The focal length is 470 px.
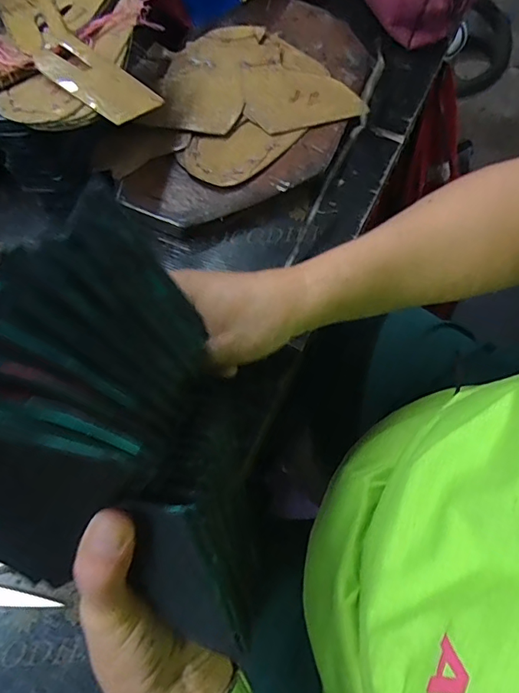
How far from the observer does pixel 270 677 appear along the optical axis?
37.6 cm

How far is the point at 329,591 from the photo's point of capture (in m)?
0.343

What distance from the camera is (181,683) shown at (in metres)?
0.231

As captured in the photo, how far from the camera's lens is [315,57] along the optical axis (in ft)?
1.419

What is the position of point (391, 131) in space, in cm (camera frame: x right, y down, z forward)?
(12.0, -19.5, 42.7)

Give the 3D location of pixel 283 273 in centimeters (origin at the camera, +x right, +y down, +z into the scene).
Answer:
(1.4, -4.4, 28.4)

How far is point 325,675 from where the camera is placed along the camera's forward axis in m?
0.344

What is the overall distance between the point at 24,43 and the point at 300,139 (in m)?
0.211

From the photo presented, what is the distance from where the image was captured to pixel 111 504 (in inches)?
7.54

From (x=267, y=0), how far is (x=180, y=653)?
53.0 centimetres

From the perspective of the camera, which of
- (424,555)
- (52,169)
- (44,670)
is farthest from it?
(52,169)

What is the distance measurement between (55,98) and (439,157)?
61.9 centimetres

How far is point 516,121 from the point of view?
1394mm

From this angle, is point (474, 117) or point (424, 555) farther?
point (474, 117)

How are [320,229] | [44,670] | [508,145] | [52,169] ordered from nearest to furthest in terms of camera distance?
[44,670], [52,169], [320,229], [508,145]

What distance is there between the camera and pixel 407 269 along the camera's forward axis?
0.294 metres

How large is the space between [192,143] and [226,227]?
7.5 cm

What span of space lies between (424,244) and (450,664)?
0.722 ft

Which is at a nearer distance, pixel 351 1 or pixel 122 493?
pixel 122 493

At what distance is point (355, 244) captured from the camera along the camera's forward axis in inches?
11.60

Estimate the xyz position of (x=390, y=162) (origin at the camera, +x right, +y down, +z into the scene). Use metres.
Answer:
(0.117, -0.164, 0.420)

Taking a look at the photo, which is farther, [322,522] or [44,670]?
[322,522]

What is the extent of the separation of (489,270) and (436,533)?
0.168 metres
